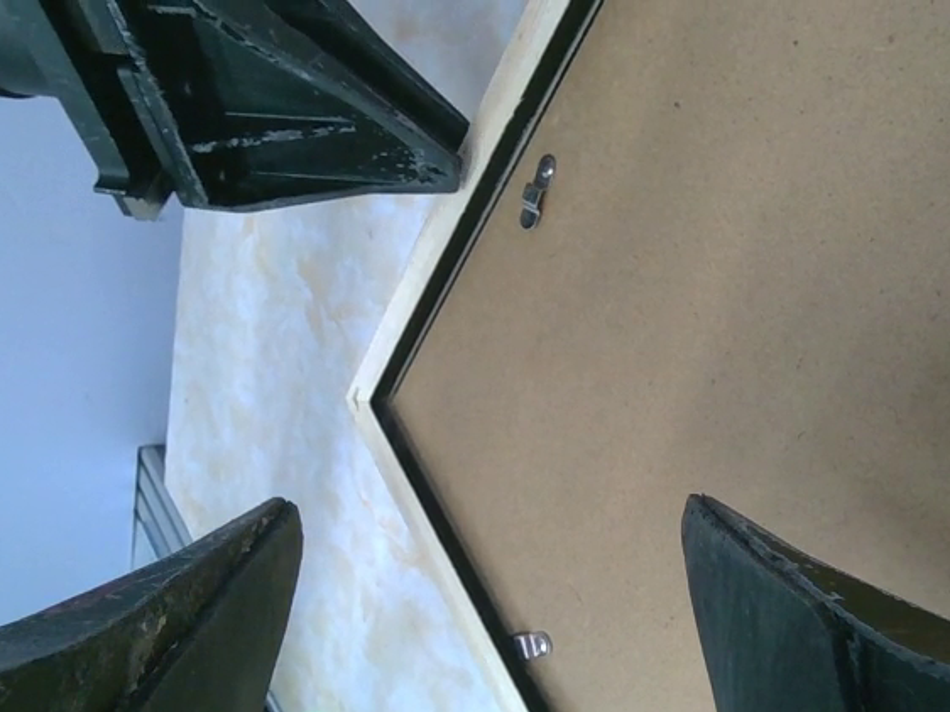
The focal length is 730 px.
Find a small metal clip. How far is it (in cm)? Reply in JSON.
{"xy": [538, 186], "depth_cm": 22.9}
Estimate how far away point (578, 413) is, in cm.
22.3
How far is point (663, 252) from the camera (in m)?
0.197
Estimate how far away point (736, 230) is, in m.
0.179
